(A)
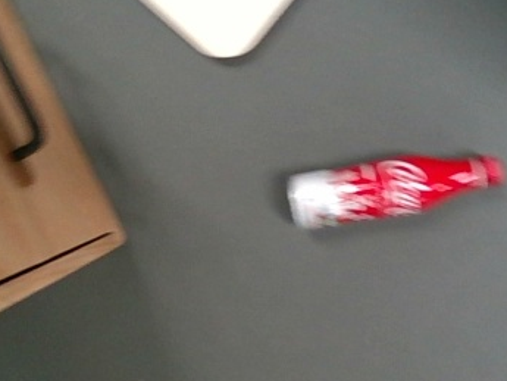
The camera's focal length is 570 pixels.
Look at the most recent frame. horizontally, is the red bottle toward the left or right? Right
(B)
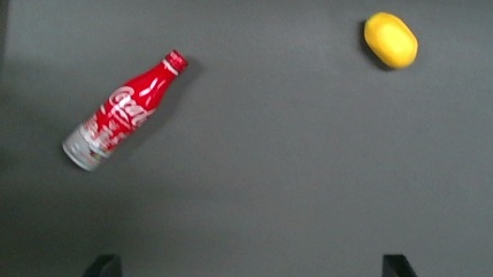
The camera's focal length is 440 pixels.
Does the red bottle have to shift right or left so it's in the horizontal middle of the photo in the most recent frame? Right
